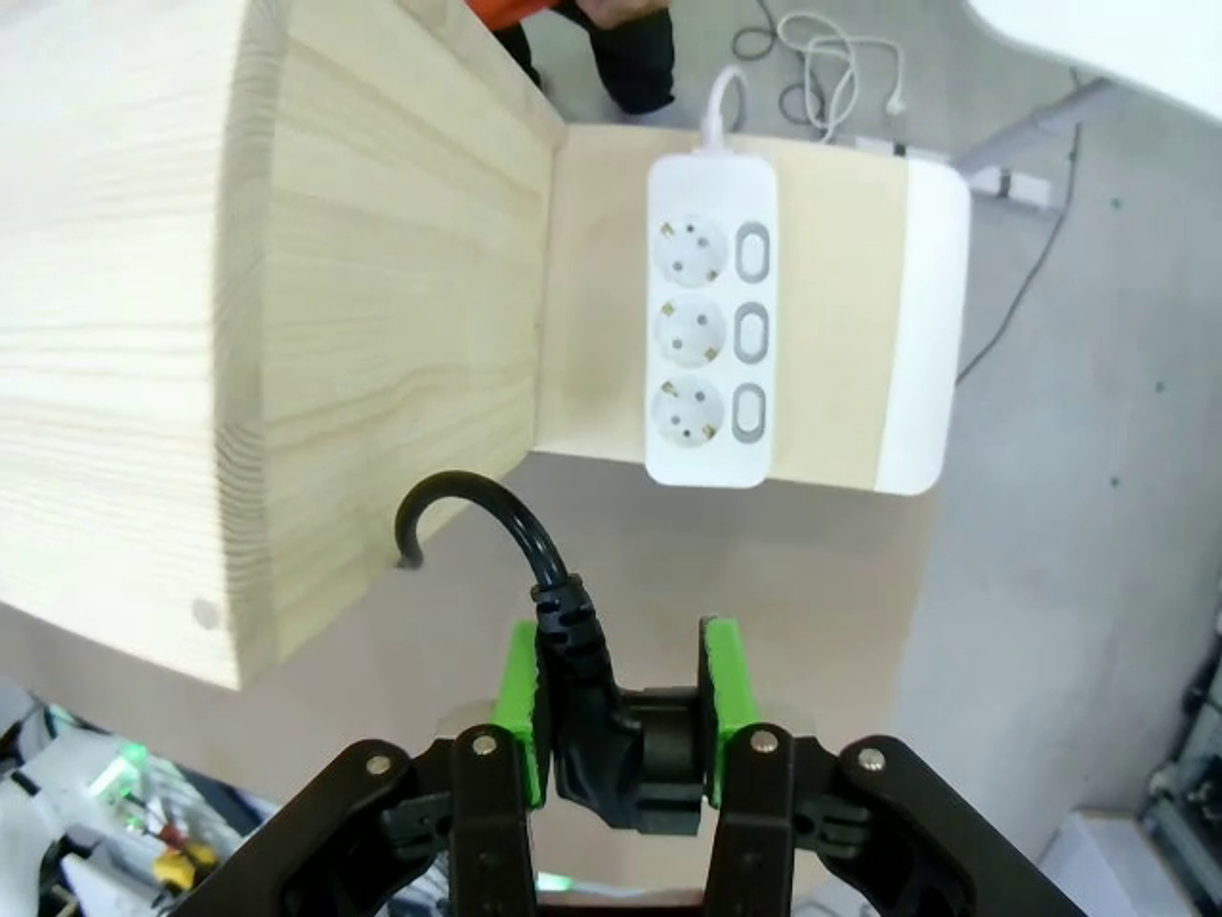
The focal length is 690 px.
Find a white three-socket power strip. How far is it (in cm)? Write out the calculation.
Position in the image: (715, 214)
Opposite edges: (709, 486), (715, 152)
Apparent size = √((715 − 709)² + (486 − 152)²) = 334 px
Real size ≈ 17.9 cm
Depth = focal length × real size ÷ apparent size = 690 × 17.9 ÷ 334 = 37.0 cm
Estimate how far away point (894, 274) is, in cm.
37.1
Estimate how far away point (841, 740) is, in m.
0.494
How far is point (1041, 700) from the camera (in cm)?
139.4
